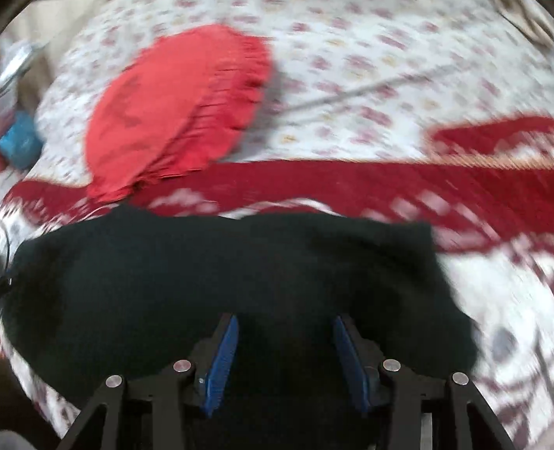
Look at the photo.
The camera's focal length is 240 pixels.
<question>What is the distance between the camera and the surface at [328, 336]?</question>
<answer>0.108 m</answer>
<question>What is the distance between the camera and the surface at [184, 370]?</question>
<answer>0.067 m</answer>
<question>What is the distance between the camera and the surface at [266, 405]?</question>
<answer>0.086 m</answer>
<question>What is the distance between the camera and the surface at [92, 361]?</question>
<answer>0.101 m</answer>
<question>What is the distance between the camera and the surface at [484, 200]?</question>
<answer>0.168 m</answer>
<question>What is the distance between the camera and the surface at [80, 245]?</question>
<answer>0.198 m</answer>
